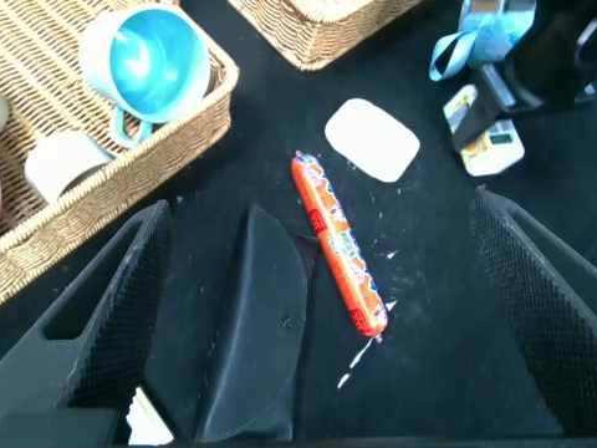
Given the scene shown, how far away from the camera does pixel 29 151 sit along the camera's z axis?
320 mm

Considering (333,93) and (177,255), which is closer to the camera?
(177,255)

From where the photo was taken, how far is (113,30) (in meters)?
0.259

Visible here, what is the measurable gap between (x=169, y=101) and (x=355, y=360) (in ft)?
0.811

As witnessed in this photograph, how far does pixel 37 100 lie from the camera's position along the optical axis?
337 mm

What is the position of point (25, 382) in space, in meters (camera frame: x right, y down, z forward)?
(-0.045, 0.026, 0.065)

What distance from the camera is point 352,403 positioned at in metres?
0.309

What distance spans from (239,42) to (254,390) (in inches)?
13.30

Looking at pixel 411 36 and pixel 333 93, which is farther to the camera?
pixel 411 36

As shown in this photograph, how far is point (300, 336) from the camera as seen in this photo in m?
0.292

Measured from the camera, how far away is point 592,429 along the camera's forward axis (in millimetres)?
77

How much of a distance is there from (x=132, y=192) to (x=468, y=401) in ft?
1.046

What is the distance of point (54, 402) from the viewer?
0.204 ft

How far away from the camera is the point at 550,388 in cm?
8.9

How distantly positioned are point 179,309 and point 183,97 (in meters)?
0.161

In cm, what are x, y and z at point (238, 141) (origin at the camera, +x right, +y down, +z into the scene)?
(-5.6, -7.7, 37.4)

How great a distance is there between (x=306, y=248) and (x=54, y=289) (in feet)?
0.647

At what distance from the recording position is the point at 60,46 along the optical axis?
0.359 meters

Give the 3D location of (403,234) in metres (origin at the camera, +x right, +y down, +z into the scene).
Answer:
(0.097, 0.010, 0.373)

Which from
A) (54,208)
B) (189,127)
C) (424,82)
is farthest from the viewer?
(424,82)

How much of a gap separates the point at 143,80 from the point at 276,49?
18.1 cm

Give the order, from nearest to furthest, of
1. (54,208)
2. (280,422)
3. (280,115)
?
(54,208), (280,422), (280,115)

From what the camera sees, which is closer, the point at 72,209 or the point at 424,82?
the point at 72,209
